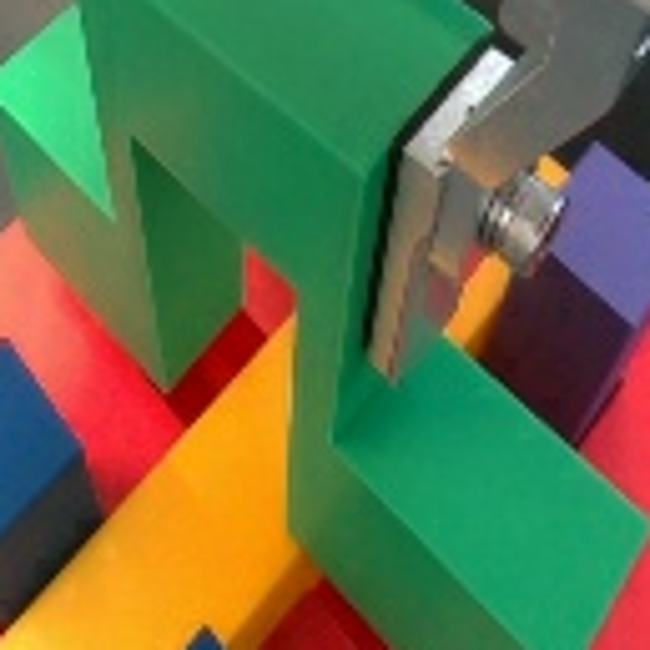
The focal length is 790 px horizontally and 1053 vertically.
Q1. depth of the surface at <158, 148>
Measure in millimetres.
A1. ~139 mm.

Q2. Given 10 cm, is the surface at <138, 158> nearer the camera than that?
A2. Nope.

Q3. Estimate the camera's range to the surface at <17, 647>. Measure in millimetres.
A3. ~167 mm.

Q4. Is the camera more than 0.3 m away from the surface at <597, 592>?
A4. Nope.

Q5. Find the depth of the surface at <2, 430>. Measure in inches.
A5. ~6.4 in.

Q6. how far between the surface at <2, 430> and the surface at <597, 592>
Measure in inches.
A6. ~4.7 in.

